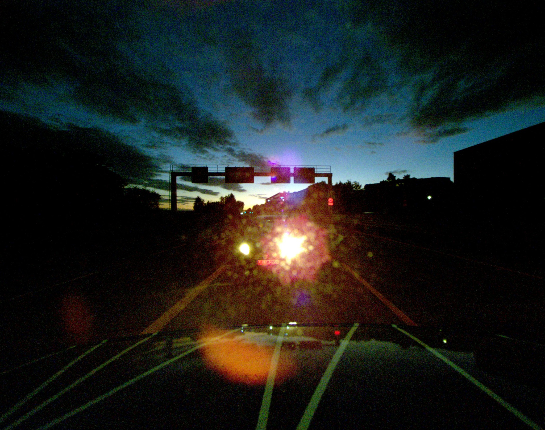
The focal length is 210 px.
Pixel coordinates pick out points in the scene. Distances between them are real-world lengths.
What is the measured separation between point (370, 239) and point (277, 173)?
19734 mm

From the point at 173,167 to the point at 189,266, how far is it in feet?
85.0

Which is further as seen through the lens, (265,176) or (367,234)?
(265,176)

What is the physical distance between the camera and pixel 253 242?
5597mm

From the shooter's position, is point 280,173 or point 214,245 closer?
point 214,245

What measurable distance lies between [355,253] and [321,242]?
3.06 metres

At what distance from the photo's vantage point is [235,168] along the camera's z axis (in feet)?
97.4

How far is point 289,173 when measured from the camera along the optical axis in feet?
96.4

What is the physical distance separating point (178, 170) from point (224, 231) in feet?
43.1

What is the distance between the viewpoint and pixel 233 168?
2960 cm

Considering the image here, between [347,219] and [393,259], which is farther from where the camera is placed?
[347,219]

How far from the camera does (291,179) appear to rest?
30.3 metres

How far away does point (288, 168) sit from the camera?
3029 centimetres

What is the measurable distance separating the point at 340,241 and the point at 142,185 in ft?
82.1

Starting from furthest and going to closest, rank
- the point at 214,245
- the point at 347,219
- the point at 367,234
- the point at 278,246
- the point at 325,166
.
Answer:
the point at 325,166
the point at 347,219
the point at 367,234
the point at 214,245
the point at 278,246

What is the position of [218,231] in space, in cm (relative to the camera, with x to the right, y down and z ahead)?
(-547, 169, 2193)

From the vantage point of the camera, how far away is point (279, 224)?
21.3 ft

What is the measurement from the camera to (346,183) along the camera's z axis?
6143 centimetres

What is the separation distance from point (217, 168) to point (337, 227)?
60.1 ft

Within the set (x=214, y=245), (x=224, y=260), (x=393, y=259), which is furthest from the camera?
(x=214, y=245)

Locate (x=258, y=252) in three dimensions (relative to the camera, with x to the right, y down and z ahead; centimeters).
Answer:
(-33, 88, 507)

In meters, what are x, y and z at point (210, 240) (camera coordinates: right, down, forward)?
(-4.06, 1.69, 14.38)

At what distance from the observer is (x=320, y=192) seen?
7071 cm
